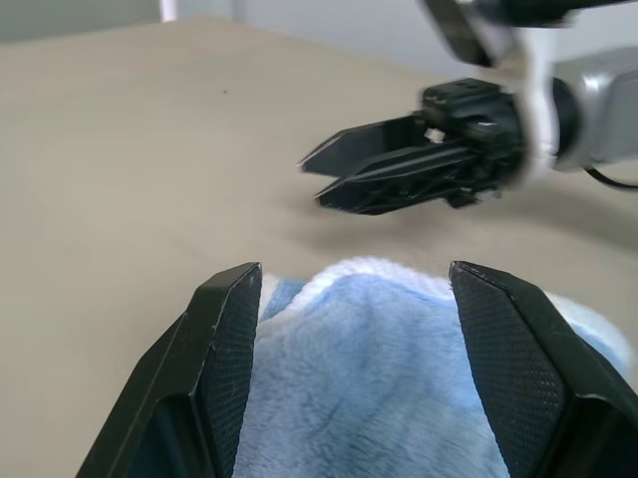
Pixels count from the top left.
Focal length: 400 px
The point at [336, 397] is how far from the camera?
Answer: 5.2 inches
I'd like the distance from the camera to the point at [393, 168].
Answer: 6.8 inches
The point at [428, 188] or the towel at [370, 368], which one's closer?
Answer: The towel at [370, 368]
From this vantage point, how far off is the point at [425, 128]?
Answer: 8.3 inches
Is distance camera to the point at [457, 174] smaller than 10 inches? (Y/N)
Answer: Y
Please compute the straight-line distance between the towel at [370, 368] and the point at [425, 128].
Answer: 5.2 inches
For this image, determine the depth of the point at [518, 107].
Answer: 7.0 inches
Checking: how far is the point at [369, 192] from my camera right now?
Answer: 6.9 inches
